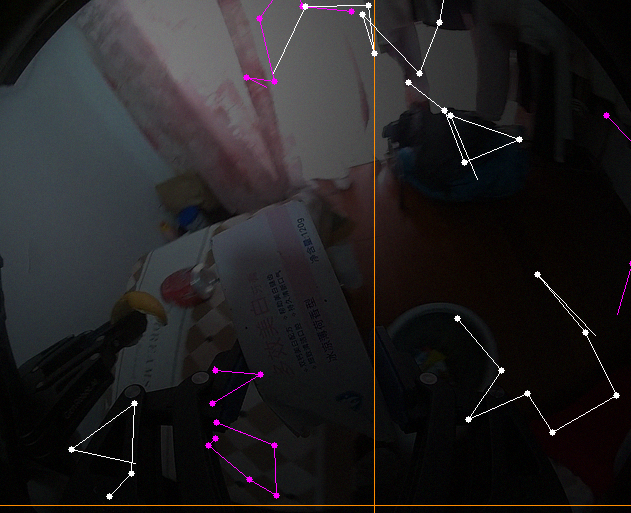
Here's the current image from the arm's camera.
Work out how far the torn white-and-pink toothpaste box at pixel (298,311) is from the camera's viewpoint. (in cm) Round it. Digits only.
9
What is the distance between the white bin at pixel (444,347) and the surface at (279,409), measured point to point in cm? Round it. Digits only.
64
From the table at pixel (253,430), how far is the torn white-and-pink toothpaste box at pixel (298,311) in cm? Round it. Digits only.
30
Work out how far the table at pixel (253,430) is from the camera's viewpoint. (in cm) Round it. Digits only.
28
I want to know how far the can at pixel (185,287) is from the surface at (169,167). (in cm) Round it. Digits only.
104
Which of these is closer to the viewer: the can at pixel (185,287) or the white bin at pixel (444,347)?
can
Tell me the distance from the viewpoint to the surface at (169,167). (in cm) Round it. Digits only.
107
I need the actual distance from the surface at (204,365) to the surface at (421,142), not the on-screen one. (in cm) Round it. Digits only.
95
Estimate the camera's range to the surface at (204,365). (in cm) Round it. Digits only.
36
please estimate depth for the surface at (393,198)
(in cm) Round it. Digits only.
100
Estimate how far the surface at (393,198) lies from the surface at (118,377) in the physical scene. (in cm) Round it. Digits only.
118
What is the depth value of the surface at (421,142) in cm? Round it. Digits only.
76
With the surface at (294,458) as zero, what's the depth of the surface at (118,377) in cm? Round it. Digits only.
16
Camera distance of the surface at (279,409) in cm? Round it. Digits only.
9
